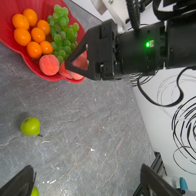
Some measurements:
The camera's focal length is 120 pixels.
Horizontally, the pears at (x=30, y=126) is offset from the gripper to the left.
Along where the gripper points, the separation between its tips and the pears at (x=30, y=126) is 4 inches.
